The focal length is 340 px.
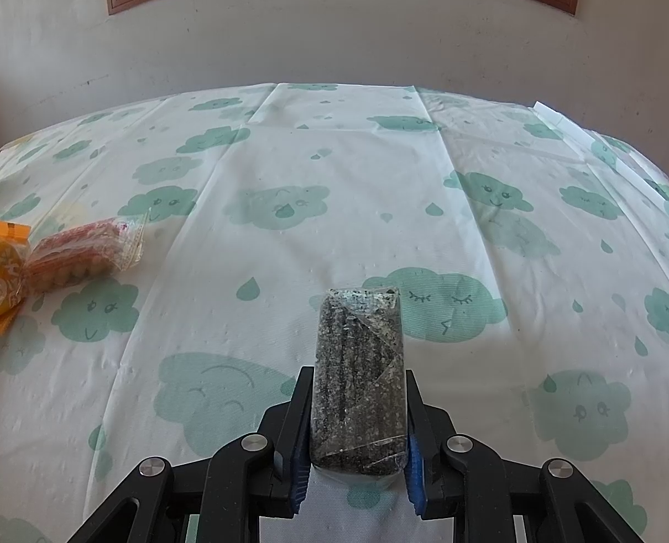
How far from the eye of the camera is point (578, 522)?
0.127ft

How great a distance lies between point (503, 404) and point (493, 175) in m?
0.18

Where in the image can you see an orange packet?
(1,270)

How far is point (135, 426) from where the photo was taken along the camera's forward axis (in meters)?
0.11

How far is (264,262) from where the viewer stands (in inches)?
6.86

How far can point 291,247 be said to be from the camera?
18.2cm

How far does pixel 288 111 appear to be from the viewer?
324 millimetres

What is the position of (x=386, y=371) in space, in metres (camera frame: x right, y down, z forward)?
(0.014, 0.028, 0.091)

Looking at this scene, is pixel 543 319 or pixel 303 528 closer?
pixel 303 528

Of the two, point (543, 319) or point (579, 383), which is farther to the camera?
point (543, 319)

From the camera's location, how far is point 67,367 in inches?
5.04

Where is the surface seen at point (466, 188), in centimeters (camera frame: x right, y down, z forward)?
(9.3, -6.0, 22.4)

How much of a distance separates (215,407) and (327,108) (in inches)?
12.12

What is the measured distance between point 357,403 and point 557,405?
9.7 cm

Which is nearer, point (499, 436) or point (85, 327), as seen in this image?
point (499, 436)

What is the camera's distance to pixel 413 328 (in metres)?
0.14

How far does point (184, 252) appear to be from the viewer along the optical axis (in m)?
0.18

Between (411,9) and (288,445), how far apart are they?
1082 mm

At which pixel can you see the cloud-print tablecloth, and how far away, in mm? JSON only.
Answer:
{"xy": [353, 182], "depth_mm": 225}
